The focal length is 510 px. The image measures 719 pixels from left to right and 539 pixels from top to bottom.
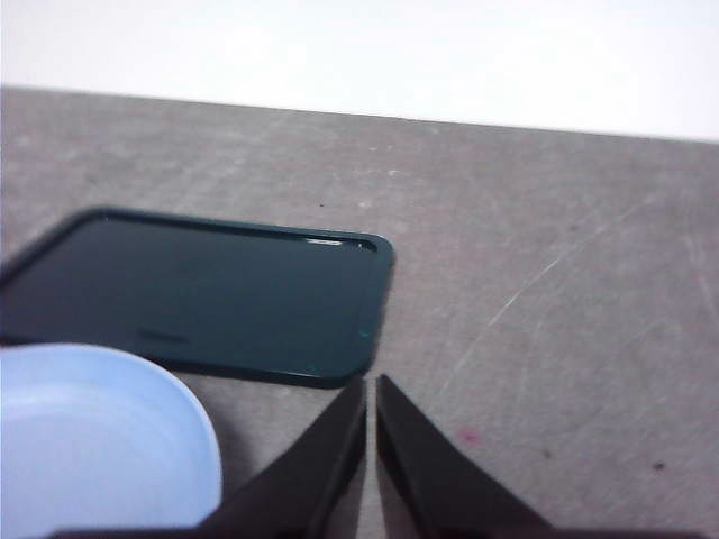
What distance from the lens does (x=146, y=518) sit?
0.217 metres

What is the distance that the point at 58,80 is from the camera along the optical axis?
2.465 feet

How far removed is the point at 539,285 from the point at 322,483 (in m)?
0.327

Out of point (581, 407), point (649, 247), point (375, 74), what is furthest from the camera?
point (375, 74)

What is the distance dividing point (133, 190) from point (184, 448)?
315 millimetres

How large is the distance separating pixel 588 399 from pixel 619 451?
3.5cm

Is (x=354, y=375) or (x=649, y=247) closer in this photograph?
(x=354, y=375)

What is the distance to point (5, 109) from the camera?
0.675 meters

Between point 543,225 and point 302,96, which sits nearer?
point 543,225

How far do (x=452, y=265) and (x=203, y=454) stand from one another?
0.757ft

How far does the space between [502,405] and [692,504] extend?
9.3 centimetres

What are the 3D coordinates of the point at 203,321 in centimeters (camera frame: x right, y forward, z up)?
(-10.3, 31.7, -3.3)

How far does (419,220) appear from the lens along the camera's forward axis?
45.5 centimetres

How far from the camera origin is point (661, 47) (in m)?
0.629

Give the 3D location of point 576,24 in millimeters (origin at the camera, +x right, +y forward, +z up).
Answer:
(255, 627, 300)

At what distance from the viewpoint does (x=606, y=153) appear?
2.049ft

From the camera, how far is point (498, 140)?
0.646 metres

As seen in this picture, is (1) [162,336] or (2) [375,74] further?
(2) [375,74]

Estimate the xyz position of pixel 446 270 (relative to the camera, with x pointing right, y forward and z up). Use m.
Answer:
(0.059, 0.387, -0.001)

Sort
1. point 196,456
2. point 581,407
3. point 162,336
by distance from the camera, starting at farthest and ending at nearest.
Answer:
point 162,336 → point 581,407 → point 196,456

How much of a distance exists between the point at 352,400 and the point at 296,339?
0.204 m

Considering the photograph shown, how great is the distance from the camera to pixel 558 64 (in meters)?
0.654

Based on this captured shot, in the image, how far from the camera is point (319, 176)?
20.76 inches
